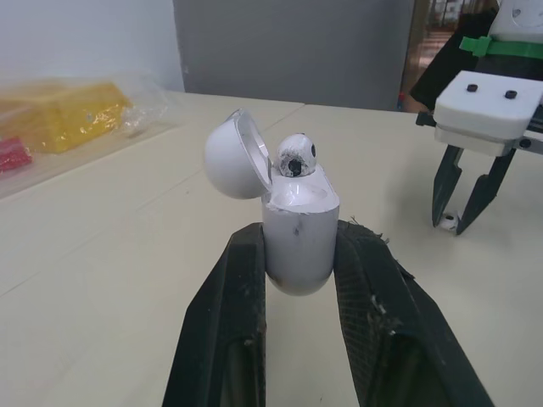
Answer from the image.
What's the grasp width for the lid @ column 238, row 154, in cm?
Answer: 1.7 cm
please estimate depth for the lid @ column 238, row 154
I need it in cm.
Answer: 7.9 cm
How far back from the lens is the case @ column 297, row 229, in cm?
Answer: 8.0 cm
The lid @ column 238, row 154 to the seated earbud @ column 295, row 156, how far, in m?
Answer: 0.015 m
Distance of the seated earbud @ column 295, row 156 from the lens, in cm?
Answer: 8.4 cm
